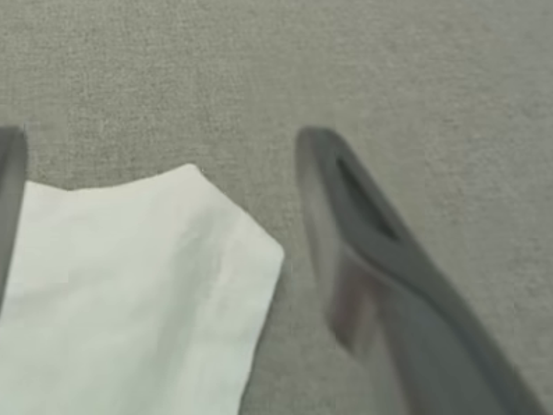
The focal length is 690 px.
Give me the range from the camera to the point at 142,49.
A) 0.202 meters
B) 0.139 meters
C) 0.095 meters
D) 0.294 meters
D)
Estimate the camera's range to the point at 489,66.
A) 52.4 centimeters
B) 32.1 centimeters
B)
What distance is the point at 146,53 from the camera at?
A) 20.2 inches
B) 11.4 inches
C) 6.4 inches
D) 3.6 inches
B)
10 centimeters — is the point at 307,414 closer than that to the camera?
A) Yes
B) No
B)
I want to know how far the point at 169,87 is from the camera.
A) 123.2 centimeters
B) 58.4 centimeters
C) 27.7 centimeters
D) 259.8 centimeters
C)
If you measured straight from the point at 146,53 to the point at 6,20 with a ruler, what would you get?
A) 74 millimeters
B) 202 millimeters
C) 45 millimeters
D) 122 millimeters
A)
